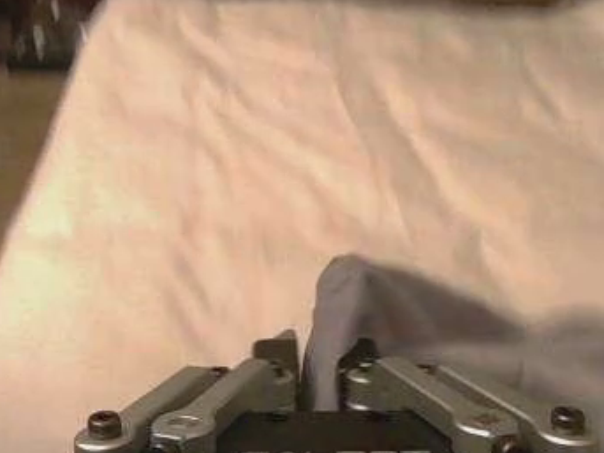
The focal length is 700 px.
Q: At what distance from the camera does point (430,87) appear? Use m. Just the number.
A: 1.168
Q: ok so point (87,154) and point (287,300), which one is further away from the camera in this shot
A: point (87,154)
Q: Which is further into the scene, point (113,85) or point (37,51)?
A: point (37,51)
